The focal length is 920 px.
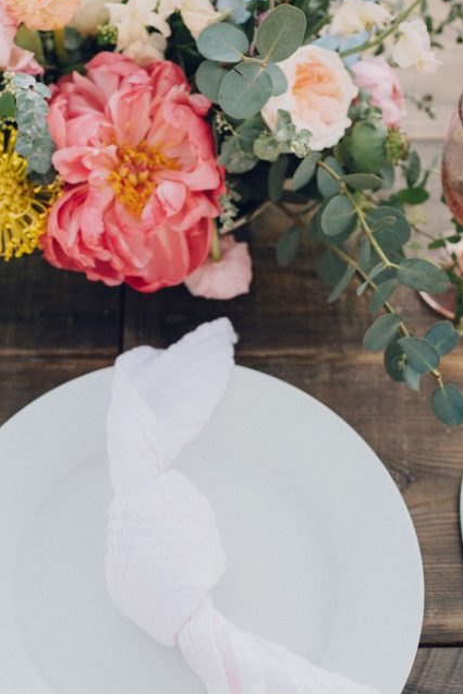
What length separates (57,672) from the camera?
2.05 ft

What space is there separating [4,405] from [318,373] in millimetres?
271

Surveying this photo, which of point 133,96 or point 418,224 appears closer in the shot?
point 133,96

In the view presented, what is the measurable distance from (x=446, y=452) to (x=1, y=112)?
0.44 meters

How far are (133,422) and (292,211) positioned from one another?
27 cm

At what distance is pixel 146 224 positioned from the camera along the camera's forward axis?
666mm

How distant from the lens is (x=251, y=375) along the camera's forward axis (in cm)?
74

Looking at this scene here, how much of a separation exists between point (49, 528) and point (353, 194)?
34 centimetres

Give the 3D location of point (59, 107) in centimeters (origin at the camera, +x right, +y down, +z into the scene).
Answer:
(-12, -17, 66)

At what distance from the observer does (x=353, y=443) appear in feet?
2.31

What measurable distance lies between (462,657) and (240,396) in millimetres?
253

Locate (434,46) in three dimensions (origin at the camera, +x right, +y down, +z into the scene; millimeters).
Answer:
(188, -279, 870)

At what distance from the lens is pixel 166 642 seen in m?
0.62

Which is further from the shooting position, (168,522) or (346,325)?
(346,325)

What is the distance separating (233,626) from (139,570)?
7cm

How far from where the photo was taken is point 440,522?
741mm

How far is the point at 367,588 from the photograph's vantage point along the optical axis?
2.13 ft

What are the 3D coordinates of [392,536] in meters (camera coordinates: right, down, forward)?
(0.11, 0.14, 0.66)

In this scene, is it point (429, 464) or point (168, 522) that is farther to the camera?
point (429, 464)

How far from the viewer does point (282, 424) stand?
72 cm

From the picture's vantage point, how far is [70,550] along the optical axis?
0.68 meters
